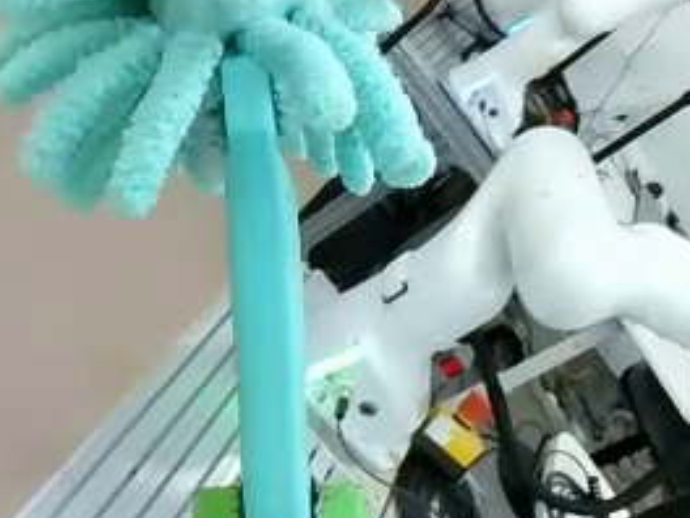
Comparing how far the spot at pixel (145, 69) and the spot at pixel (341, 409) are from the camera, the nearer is the spot at pixel (145, 69).
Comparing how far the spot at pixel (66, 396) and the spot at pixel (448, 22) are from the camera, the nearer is the spot at pixel (66, 396).
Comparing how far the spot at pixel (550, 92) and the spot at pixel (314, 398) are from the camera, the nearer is the spot at pixel (314, 398).
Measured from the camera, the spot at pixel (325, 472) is 41.4 inches away.
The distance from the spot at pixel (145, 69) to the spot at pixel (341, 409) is 37.7 inches.
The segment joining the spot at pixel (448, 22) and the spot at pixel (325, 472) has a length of 63.2 inches.
